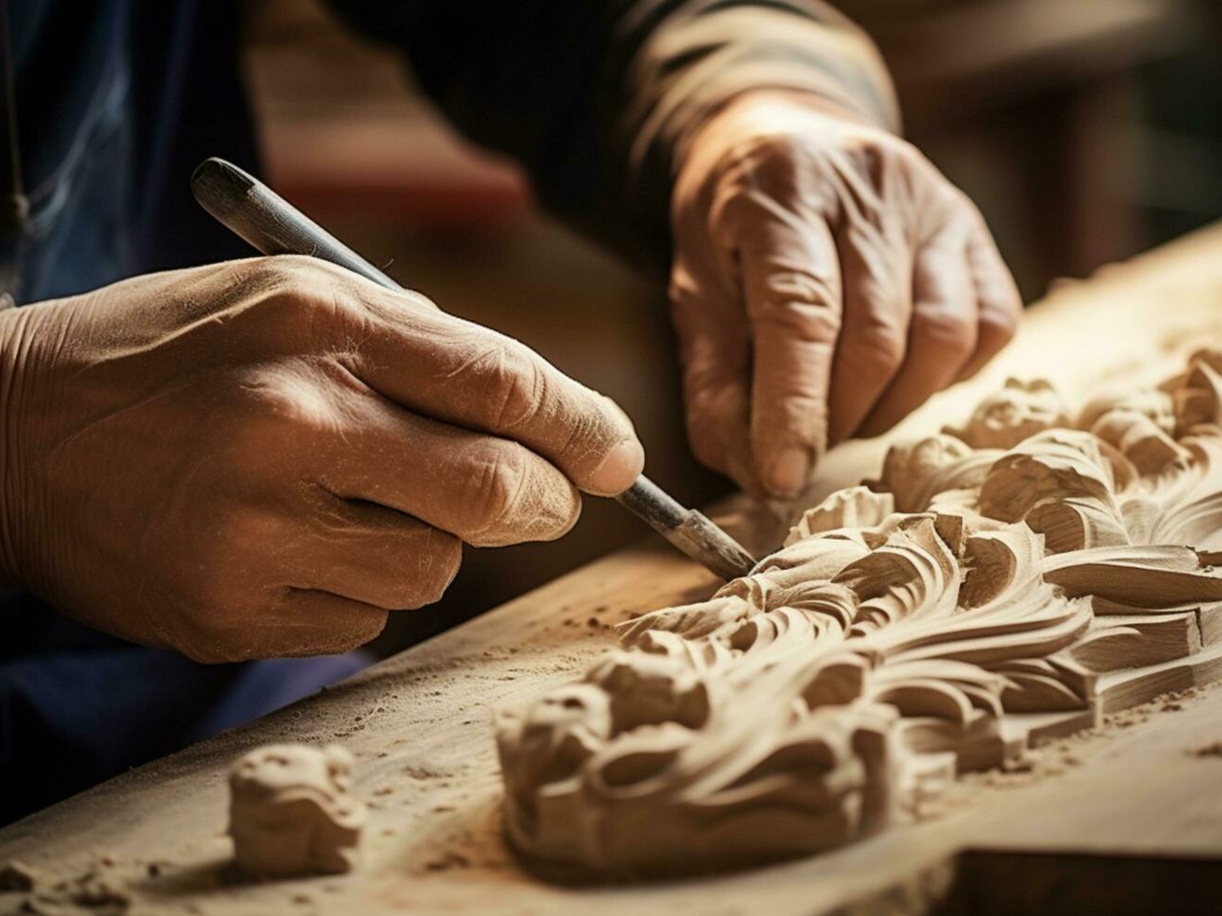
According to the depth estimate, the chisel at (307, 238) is 57.7 cm from the camera.
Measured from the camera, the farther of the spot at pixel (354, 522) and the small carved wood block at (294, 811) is the spot at pixel (354, 522).
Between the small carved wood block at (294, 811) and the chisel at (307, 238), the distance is 16.9 cm.
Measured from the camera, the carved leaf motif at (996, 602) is 53.4 cm away.
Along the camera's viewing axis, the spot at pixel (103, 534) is 56.7 cm out.
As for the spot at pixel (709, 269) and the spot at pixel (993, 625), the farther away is the spot at pixel (709, 269).
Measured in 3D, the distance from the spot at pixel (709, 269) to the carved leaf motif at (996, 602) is 24.1 cm.
